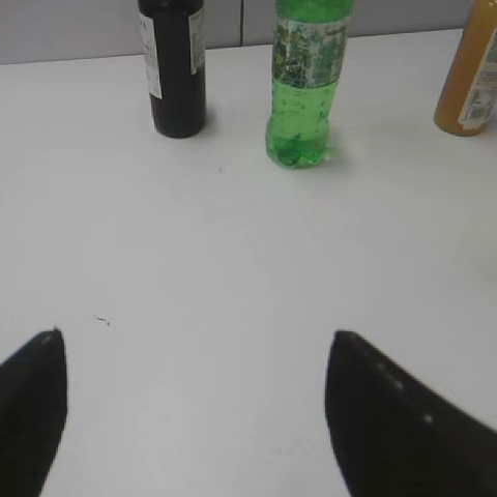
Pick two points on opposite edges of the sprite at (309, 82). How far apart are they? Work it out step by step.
Real size ≈ 5.3 cm
Edges: (272, 80), (337, 85)
Size in the image = √((337 − 272)² + (85 − 80)²) = 65 px
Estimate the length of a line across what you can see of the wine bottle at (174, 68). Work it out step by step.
Real size ≈ 5.6 cm
Edges: (145, 69), (205, 68)
Size in the image = √((205 − 145)² + (69 − 68)²) = 60 px
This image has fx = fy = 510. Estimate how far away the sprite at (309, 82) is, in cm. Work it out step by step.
Depth = focal length × real size / size in the image = 510 × 5.3 / 65 = 41.6 cm
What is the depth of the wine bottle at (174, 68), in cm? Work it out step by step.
Depth = focal length × real size / size in the image = 510 × 5.6 / 60 = 47.6 cm
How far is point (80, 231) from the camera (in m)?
0.432
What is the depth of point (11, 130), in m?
0.527
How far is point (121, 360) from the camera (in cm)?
35.1
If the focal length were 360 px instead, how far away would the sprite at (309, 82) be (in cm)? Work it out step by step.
Depth = focal length × real size / size in the image = 360 × 5.3 / 65 = 29.4 cm
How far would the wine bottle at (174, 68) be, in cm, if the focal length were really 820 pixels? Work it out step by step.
Depth = focal length × real size / size in the image = 820 × 5.6 / 60 = 76.5 cm
